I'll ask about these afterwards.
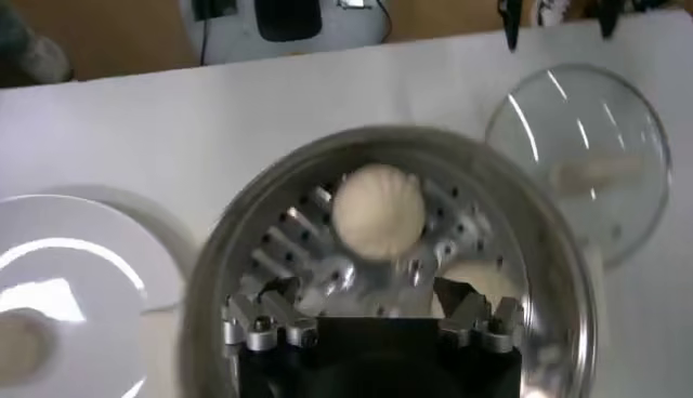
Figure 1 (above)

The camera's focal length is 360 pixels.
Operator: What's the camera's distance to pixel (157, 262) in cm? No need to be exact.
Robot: approx. 40 centimetres
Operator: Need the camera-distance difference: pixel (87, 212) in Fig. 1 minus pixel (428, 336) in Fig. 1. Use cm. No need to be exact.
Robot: approx. 25 centimetres
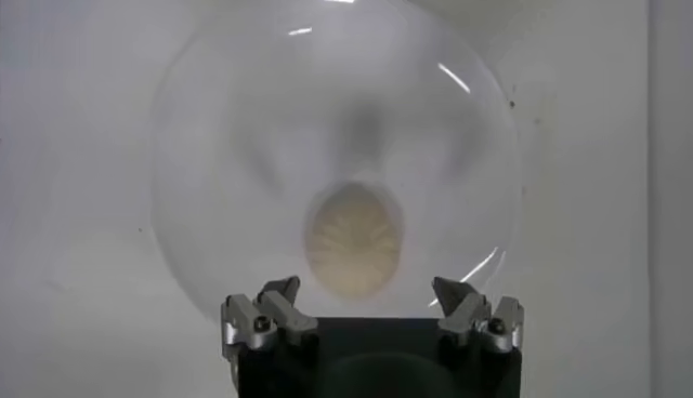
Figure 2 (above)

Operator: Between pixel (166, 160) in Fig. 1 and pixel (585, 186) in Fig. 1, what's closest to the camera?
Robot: pixel (166, 160) in Fig. 1
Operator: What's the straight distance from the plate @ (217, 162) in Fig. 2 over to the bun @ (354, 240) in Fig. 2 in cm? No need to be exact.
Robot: approx. 13 centimetres
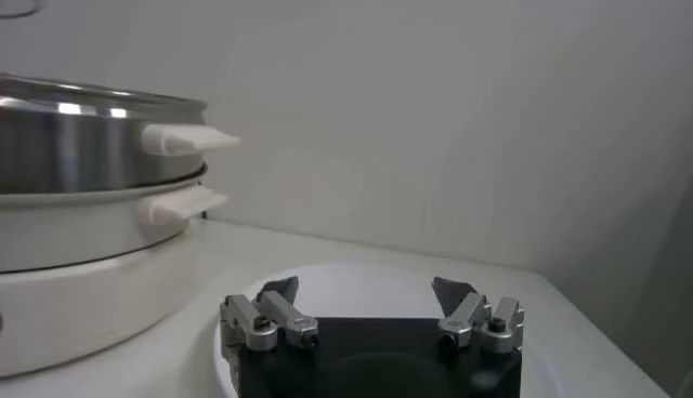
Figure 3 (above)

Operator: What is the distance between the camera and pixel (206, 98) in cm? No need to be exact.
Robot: approx. 62 centimetres
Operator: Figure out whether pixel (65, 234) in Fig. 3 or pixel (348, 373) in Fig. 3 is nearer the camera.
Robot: pixel (348, 373) in Fig. 3
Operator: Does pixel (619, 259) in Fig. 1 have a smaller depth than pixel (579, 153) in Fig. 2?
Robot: no
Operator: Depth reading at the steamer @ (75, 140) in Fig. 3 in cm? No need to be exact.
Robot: approx. 25 centimetres
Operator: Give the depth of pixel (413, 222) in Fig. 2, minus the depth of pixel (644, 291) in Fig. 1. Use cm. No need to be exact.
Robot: -19 centimetres
